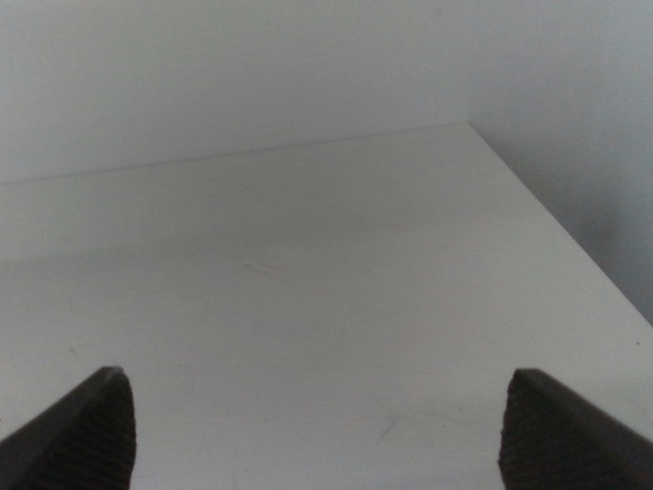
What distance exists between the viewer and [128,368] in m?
0.367

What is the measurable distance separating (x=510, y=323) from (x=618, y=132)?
1.081 ft

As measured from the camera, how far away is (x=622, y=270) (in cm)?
64.3

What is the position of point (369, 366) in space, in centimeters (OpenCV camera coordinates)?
(2.5, 7.0, 35.7)

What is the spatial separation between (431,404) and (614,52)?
44.4 centimetres

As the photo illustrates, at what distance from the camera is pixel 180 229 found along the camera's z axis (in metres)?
0.507

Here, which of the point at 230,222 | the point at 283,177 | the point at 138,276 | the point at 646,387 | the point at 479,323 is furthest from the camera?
the point at 283,177

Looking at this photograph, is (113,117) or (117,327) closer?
(117,327)

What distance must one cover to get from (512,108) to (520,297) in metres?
0.304

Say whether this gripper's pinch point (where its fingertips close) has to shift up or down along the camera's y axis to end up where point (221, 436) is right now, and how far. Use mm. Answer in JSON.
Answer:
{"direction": "down", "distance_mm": 68}

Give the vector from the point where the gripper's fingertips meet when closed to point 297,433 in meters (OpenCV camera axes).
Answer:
(-0.014, 0.066, 0.200)

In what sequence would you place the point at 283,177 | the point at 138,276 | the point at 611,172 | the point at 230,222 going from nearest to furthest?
1. the point at 138,276
2. the point at 230,222
3. the point at 283,177
4. the point at 611,172

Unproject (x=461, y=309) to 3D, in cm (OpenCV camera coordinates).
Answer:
(8.5, 4.1, 39.5)

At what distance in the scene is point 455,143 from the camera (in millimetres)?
625

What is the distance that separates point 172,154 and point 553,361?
427 mm

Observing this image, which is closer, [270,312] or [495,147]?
[270,312]

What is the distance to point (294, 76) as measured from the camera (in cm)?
60.1

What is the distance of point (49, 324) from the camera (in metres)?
0.407

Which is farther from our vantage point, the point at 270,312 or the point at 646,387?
the point at 270,312

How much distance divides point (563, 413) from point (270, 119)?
1.809ft

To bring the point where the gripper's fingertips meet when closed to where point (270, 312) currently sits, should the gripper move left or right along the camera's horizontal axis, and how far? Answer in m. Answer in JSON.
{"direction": "left", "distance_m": 0.036}

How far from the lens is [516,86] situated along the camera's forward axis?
0.633 metres

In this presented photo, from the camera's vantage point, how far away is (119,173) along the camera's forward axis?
0.613 metres

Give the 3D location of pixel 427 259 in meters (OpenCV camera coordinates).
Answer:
(0.072, 0.010, 0.447)

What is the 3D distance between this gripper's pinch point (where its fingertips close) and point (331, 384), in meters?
0.233

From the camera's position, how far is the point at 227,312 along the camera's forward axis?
40.6 cm

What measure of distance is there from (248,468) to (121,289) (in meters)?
0.190
